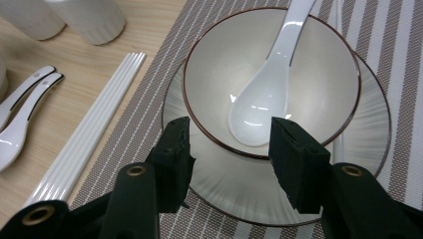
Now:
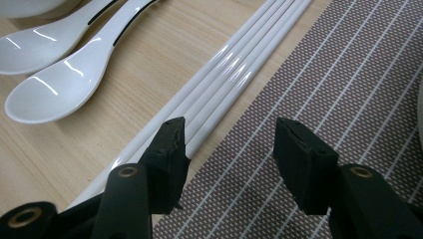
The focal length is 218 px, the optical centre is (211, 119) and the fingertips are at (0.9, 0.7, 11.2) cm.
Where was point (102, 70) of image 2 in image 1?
[23, 136]
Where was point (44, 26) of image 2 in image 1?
out of view
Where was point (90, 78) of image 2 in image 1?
[16, 143]
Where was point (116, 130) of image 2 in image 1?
[38, 169]
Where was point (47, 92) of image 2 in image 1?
out of view
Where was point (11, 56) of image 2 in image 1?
out of view
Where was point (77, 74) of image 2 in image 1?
[7, 144]
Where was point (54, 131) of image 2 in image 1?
out of view
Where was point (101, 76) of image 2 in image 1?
[23, 140]
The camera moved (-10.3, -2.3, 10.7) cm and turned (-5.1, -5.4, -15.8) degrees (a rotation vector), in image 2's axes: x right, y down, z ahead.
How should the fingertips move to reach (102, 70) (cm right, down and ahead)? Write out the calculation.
Match in image 1: (23, 136)
Lens distortion: too large to triangulate
Depth by eye ≈ 13.8 cm
Right of the camera = (x - centre x) * depth / focal length = (102 - 211) * 13.8 / 218 = -6.9 cm
Down from the camera = (y - centre y) * depth / focal length = (70 - 119) * 13.8 / 218 = -3.1 cm
Offset = (right, down, depth) - fingertips = (-6.9, -3.1, 13.8) - (0.9, 0.7, 11.2) = (-7.8, -3.8, 2.6) cm
Between the fingers? no
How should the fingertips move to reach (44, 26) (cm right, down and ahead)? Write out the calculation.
Match in image 1: out of view, so can't triangulate
Depth by eye ≈ 15.3 cm
Right of the camera ≈ -11.9 cm
Down from the camera ≈ -6.6 cm
Offset = (right, down, depth) - fingertips = (-11.9, -6.6, 15.3) - (0.9, 0.7, 11.2) = (-12.8, -7.3, 4.1) cm
Between the fingers? no
